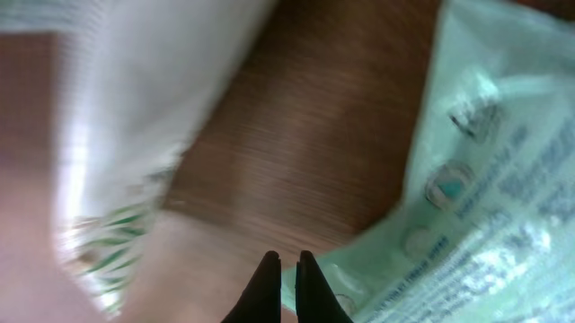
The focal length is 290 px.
Find the depth of the surface at (x=312, y=25).
Answer: 98 mm
Estimate how far the surface at (x=293, y=57) lies from the surface at (x=305, y=235) in the physical scene.
Answer: 78 mm
Tell me how far it is between the surface at (x=312, y=25) and the surface at (x=227, y=182).
Answer: 78 mm
Am I right that the surface at (x=412, y=120) is closer to the camera than the surface at (x=262, y=220), or not? Write 1 for yes and 0 for no.
Answer: 1
How far into the scene is the surface at (x=19, y=164), counting from the camera?
Answer: 202 mm
